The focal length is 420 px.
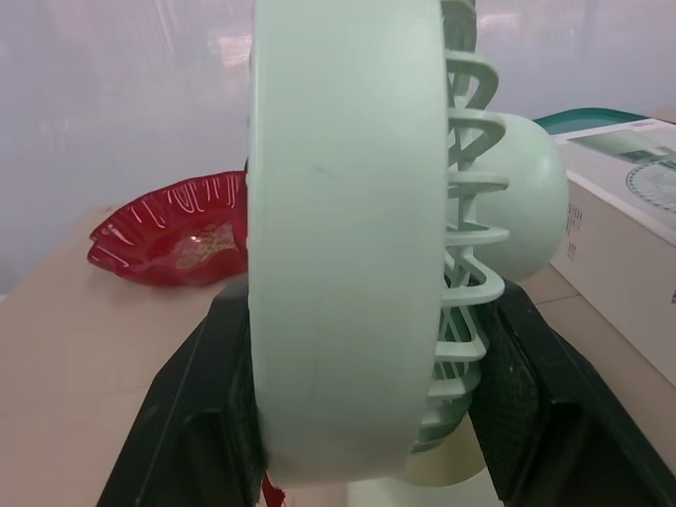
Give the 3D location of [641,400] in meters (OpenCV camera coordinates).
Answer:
(0.166, 0.082, 0.225)

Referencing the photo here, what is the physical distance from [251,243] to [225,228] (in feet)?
1.458

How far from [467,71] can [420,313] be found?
4.3 cm

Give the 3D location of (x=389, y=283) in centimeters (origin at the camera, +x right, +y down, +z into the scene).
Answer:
(0.7, 0.4, 5.7)

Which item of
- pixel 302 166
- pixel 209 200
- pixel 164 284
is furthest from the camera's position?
pixel 209 200

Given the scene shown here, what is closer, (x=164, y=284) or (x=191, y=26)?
(x=164, y=284)

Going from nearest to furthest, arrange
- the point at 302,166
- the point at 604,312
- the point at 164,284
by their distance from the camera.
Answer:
1. the point at 302,166
2. the point at 604,312
3. the point at 164,284

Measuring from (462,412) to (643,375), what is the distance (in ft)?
0.761

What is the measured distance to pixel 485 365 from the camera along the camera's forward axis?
0.230ft

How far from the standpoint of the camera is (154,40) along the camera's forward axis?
0.629 m

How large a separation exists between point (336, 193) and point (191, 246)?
1.419 ft

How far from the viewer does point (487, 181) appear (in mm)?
68

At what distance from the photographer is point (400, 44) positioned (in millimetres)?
61

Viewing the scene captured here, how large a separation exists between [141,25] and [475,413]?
0.735 metres

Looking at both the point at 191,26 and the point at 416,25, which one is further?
the point at 191,26

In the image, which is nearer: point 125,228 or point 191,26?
point 125,228

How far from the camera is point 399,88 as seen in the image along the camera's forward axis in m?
0.060

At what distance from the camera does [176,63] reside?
649mm

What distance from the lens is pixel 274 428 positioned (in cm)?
6.3

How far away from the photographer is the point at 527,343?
0.205 feet

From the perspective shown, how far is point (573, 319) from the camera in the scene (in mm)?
285

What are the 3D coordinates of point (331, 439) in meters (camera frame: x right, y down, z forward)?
(-0.001, 0.029, 0.064)
